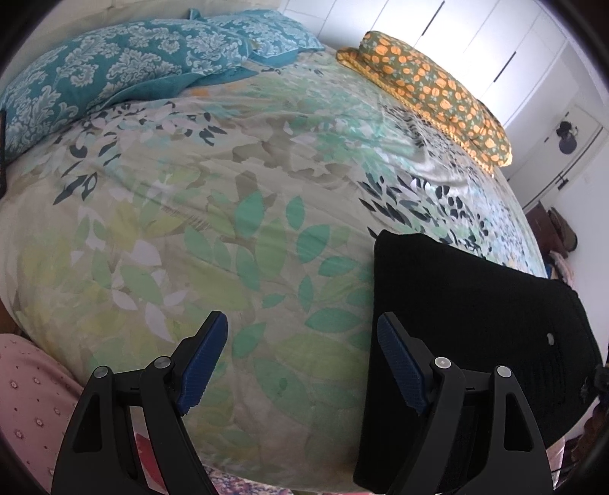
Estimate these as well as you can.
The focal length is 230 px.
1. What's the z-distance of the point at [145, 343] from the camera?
approx. 143 mm
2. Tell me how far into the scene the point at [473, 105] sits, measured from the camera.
approx. 698 mm
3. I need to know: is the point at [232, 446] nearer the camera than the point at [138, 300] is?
yes
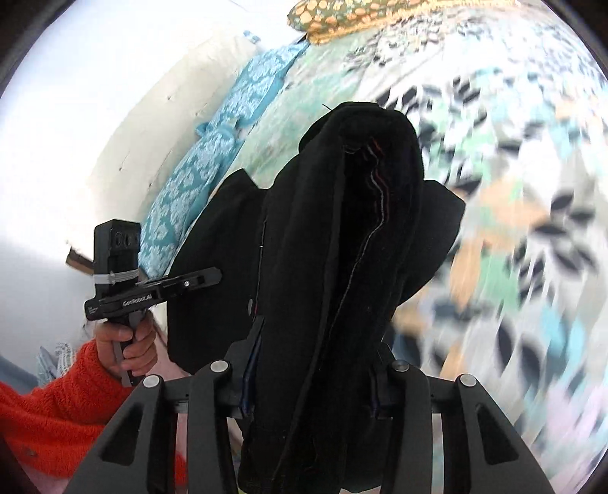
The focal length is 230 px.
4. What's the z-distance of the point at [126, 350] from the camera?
approx. 197 mm
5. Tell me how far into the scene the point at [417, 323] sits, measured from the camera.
approx. 174 mm
